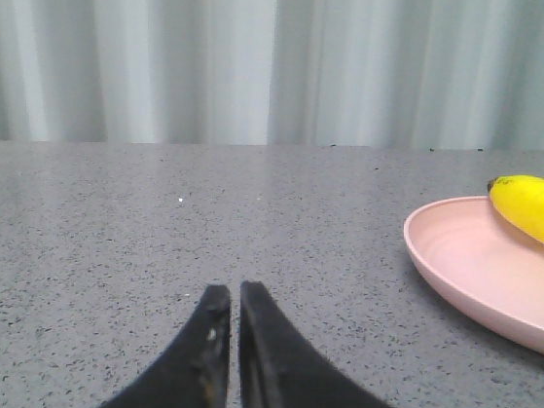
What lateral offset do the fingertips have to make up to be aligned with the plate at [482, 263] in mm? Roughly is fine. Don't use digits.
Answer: Right: one hundred eighty-one millimetres
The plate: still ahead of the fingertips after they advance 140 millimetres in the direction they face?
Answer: Yes
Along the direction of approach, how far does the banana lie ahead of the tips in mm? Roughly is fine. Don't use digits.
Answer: Two hundred thirty-five millimetres
